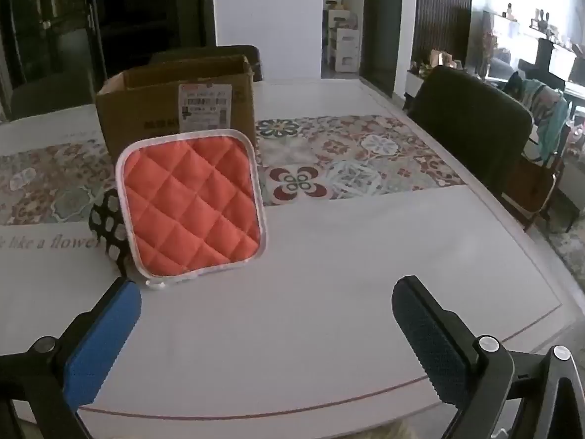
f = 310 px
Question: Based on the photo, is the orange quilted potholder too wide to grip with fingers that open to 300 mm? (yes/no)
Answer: No

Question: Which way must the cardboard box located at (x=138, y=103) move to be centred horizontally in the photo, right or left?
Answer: Right

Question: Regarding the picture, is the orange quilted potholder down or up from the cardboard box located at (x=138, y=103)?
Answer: Down

